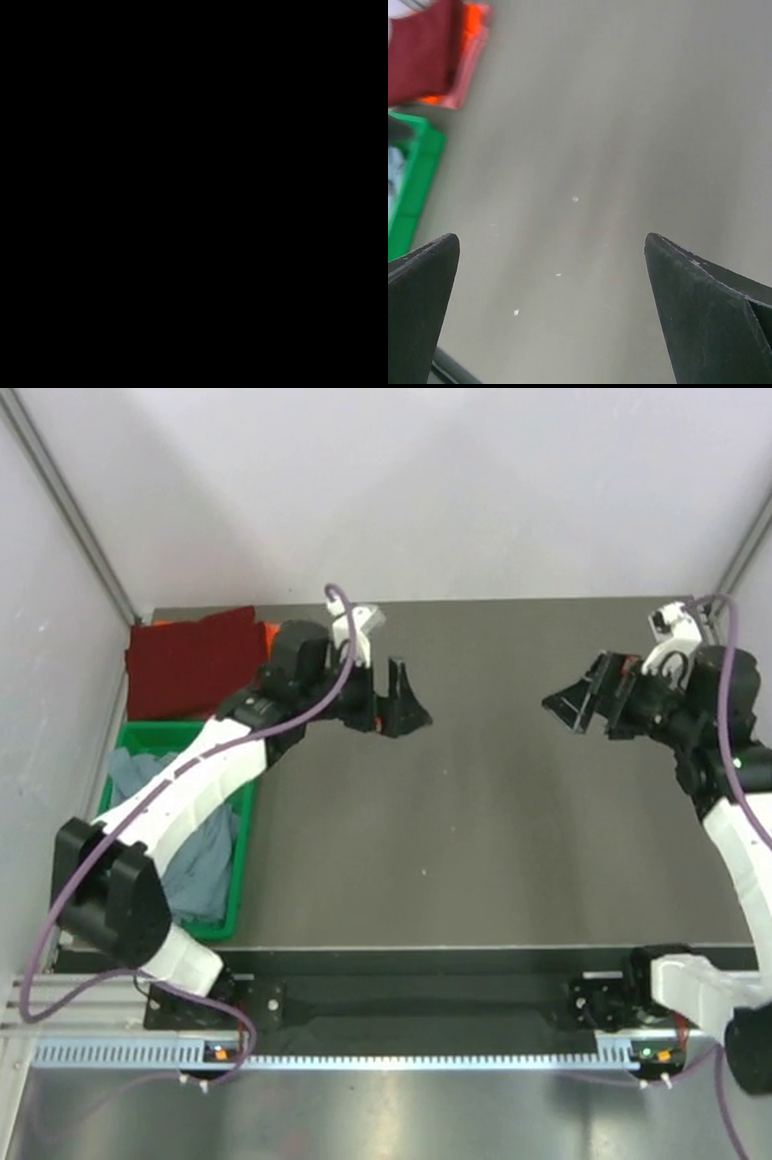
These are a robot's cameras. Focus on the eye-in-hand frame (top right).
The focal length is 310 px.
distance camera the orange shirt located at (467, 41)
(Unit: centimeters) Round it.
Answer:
That's 61 centimeters.
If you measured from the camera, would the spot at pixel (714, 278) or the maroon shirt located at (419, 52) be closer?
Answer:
That's the spot at pixel (714, 278).
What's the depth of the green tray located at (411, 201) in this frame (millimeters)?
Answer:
It's about 571 millimeters away.
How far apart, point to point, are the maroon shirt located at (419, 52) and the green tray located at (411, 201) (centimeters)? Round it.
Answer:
approx 31 centimeters
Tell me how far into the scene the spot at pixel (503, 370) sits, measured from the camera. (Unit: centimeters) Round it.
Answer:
Looks like 44 centimeters.
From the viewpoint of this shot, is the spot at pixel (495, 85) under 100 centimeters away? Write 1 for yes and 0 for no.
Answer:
1
